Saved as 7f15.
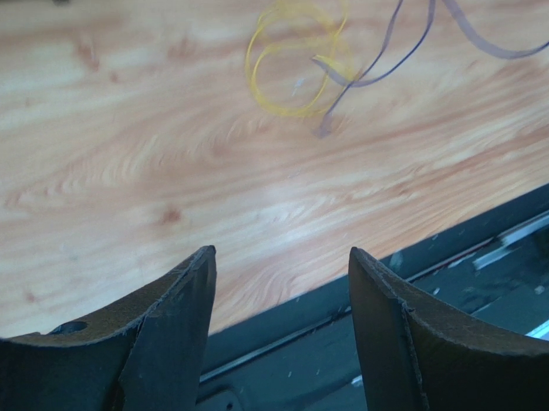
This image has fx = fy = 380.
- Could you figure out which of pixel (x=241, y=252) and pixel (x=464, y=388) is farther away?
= pixel (x=241, y=252)
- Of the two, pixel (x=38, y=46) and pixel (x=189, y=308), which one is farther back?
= pixel (x=38, y=46)
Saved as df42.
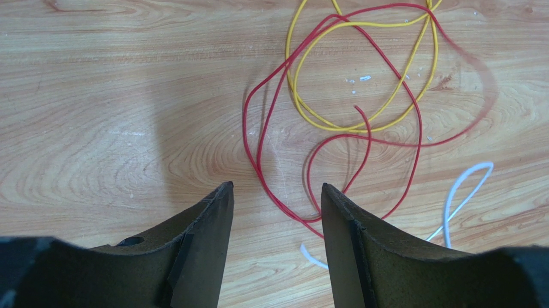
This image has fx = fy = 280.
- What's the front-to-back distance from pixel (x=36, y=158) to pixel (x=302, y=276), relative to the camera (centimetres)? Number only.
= 6
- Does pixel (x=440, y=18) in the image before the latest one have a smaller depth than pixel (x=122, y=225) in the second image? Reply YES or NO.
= NO
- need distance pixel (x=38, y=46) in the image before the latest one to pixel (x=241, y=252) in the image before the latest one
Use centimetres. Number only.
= 26
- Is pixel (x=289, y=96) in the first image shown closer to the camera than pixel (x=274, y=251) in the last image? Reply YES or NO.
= NO
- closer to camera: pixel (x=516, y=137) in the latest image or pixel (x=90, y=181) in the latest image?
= pixel (x=90, y=181) in the latest image
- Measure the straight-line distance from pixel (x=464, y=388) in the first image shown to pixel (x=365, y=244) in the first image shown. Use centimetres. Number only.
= 36
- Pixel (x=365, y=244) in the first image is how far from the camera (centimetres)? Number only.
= 41
